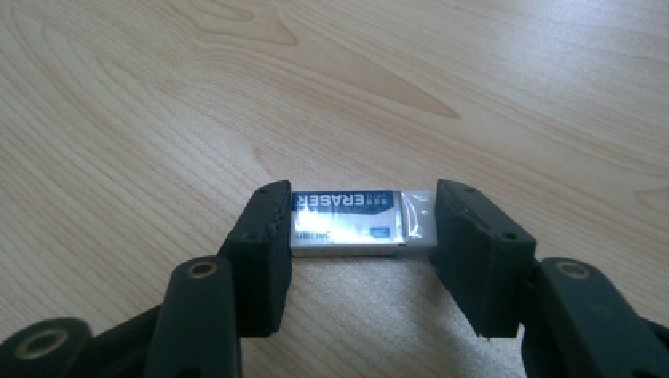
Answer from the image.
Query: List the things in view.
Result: An eraser, black gripper fingers, a wood-grain surface
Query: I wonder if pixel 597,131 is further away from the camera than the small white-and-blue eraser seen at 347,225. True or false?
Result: True.
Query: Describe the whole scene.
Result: A black two-fingered gripper reaches in from the bottom of the view, with its fingers on either side of a white and blue eraser in clear wrapping. The eraser rests on a light wood-grain surface, and the rest of the surface is empty.
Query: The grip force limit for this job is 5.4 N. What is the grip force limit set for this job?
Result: 5.4 N
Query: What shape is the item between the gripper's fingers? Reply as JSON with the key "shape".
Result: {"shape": "rectangular block"}
